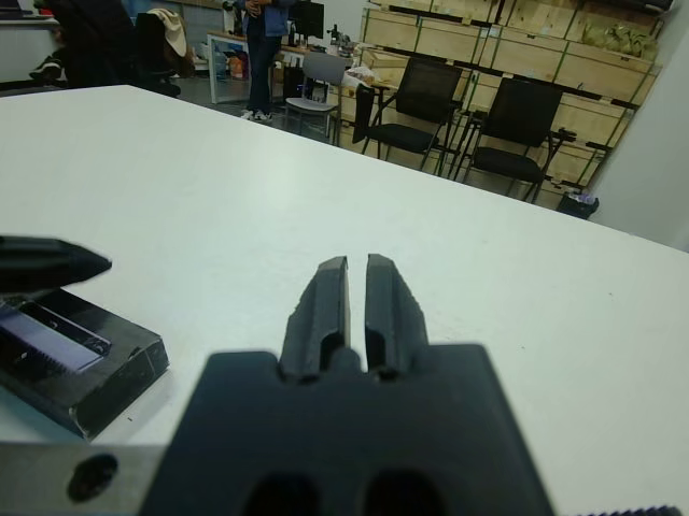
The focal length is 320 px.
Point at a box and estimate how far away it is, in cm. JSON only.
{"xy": [75, 360], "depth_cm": 15.9}
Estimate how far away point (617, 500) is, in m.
0.171
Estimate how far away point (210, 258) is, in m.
0.284
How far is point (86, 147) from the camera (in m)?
0.432
